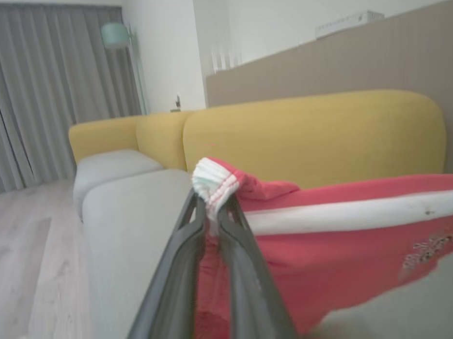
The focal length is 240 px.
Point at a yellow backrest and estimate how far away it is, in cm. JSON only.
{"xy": [313, 135], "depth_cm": 63.5}
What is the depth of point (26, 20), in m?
2.518
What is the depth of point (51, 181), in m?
2.931
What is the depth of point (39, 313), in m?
0.886
